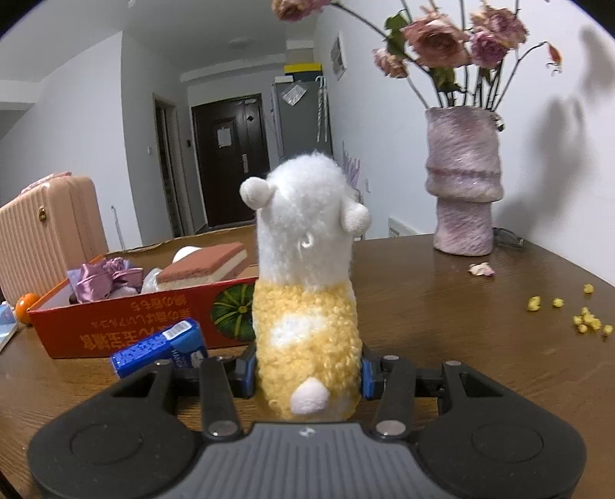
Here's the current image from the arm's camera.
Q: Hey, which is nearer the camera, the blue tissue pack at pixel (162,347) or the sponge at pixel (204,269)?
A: The blue tissue pack.
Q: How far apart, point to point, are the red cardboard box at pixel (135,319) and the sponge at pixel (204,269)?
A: 8.7 cm.
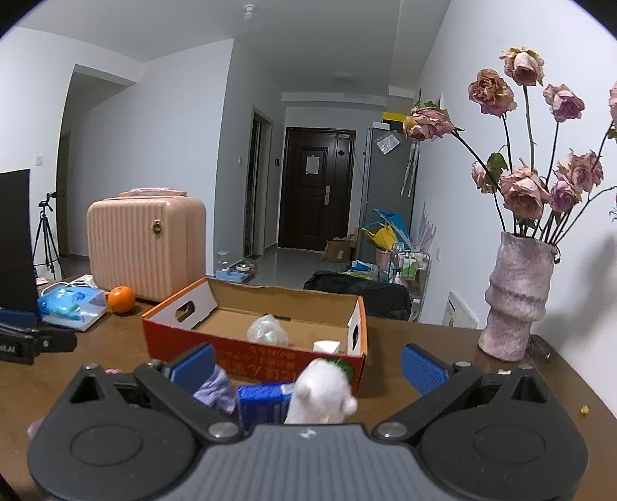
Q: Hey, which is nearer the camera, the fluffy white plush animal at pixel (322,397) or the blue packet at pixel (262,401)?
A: The fluffy white plush animal.
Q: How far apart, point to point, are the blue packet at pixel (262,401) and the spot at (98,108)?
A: 438.5 cm.
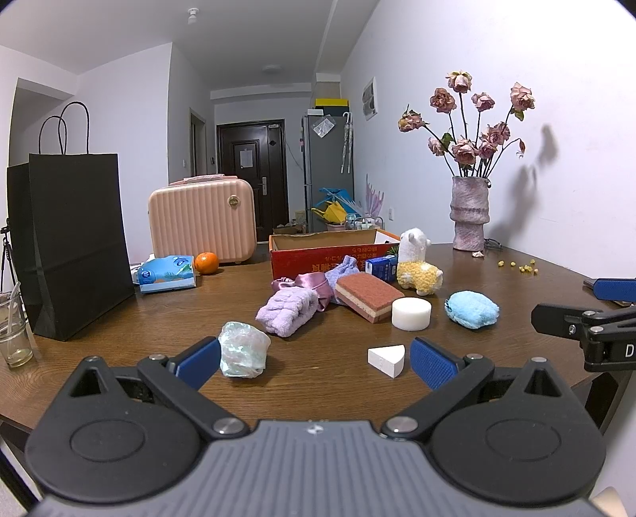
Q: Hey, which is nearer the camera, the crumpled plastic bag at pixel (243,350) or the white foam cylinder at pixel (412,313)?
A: The crumpled plastic bag.
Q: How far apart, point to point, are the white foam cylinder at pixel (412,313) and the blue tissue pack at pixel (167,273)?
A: 50.5 cm.
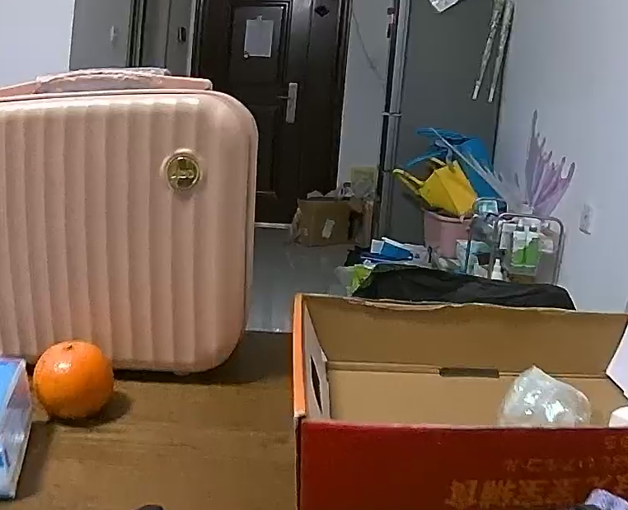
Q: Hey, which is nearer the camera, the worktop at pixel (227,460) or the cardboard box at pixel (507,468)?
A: The cardboard box.
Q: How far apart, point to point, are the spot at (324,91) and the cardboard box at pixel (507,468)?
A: 457.9 cm.
